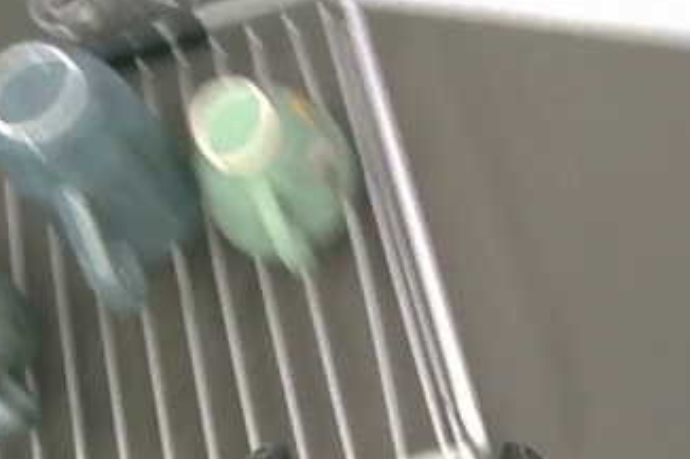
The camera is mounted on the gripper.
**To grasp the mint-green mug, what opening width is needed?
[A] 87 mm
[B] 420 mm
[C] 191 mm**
A

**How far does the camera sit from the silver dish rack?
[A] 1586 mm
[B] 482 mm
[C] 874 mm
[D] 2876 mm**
B

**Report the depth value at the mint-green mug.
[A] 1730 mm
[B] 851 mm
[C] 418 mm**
C

